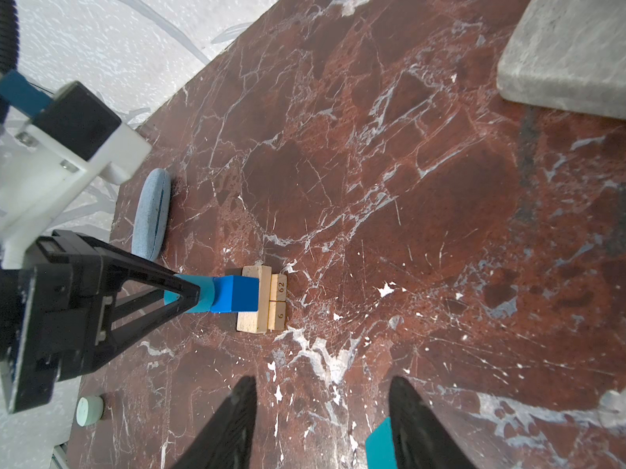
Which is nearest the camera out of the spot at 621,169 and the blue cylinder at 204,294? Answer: The spot at 621,169.
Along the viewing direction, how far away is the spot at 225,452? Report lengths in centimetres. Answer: About 6.6 centimetres.
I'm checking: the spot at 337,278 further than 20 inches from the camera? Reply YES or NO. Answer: NO.
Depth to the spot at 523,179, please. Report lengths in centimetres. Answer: About 16.7 centimetres.
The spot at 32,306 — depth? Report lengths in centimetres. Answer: About 12.1 centimetres.
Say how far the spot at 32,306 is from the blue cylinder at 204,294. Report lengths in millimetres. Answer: About 115 millimetres.
